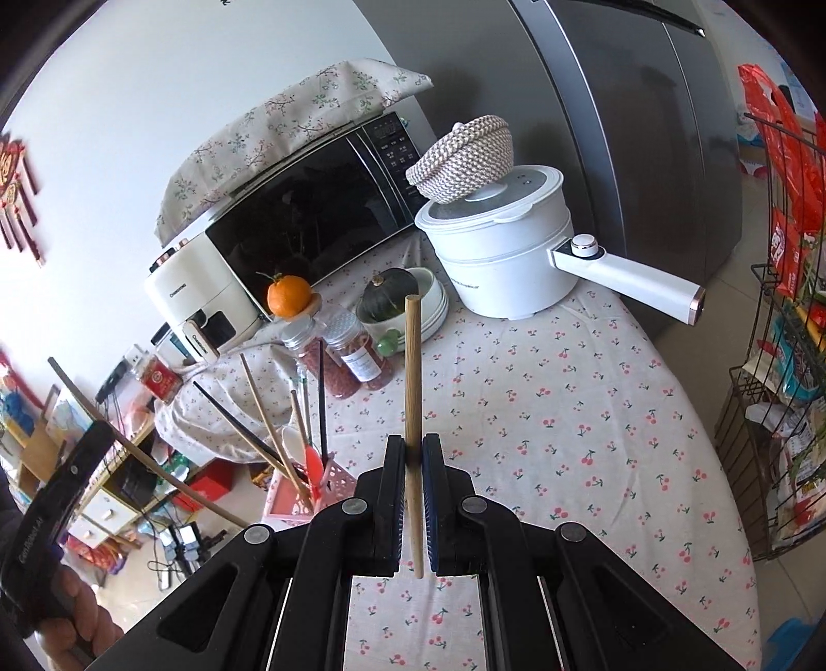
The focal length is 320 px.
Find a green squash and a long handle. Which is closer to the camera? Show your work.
Green squash: pixel (385, 292), depth: about 50.5 cm
Long handle: pixel (414, 457), depth: about 11.8 cm
Comparison: 11.8 < 50.5
Closer: long handle
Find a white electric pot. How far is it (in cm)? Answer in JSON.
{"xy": [514, 213], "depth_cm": 33.0}
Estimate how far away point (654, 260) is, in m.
0.476
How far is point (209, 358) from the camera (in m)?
0.623
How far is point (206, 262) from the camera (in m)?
0.593
